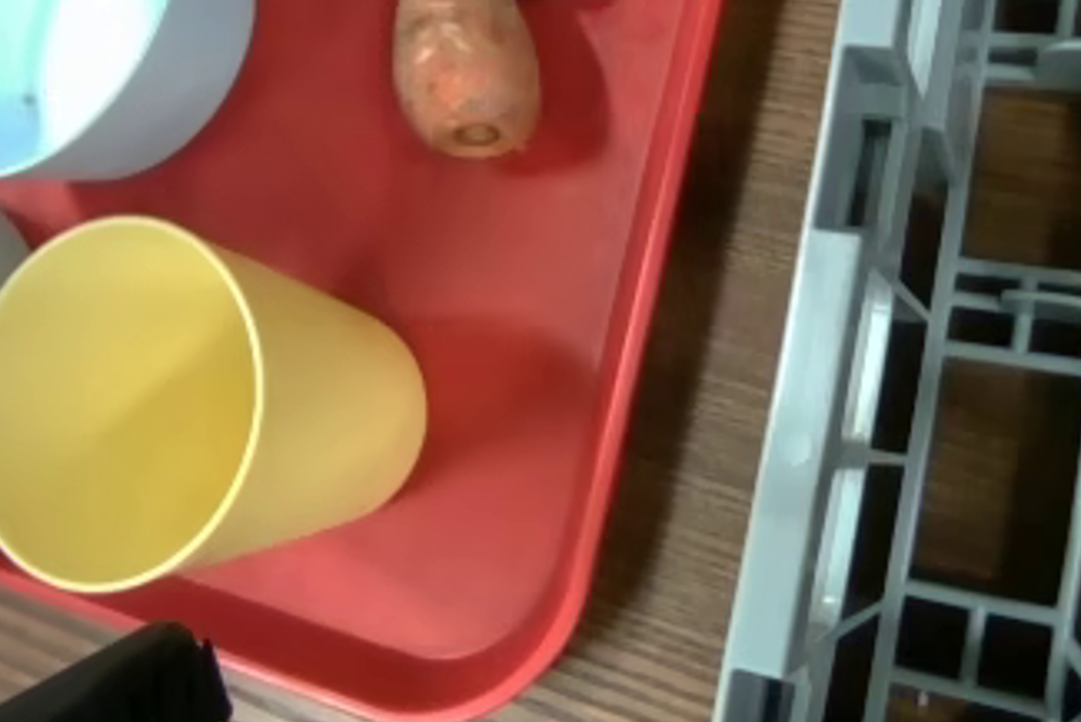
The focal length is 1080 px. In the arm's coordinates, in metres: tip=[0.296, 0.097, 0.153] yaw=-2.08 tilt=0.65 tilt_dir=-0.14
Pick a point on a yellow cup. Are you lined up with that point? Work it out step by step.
Yellow cup: pixel (191, 404)
Spot straight below the gripper: (809, 598)
Gap right in the picture ≈ -0.169 m
Gap up in the picture ≈ 0.034 m
Picture right, in the arm's axes = (cos(yaw), sin(yaw)) = (cos(-2.08), sin(-2.08)) = (-0.487, -0.873)
Picture up, in the arm's axes = (-sin(yaw), cos(yaw)) = (0.873, -0.487)
Move = gap right × picture right + gap up × picture up = -0.169 × (-0.487, -0.873) + 0.034 × (0.873, -0.487) = (0.112, 0.131) m
New position = tip + move = (0.296, 0.097) + (0.112, 0.131) = (0.408, 0.228) m
Length of the move = √(0.112² + 0.131²) = 0.172 m
Lined up (within 0.02 m)? 0.172 ≥ 0.02, so no
